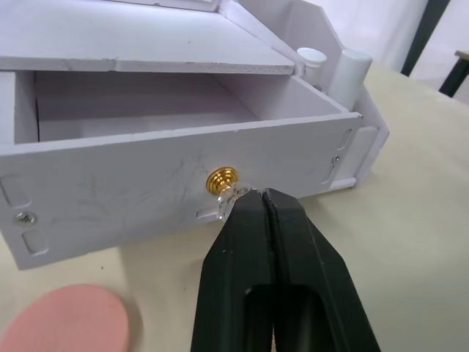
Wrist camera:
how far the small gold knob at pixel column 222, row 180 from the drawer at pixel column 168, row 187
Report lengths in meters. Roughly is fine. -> 0.02 m
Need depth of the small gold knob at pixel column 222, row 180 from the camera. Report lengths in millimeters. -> 111 mm
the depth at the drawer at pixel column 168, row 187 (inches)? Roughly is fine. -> 4 in
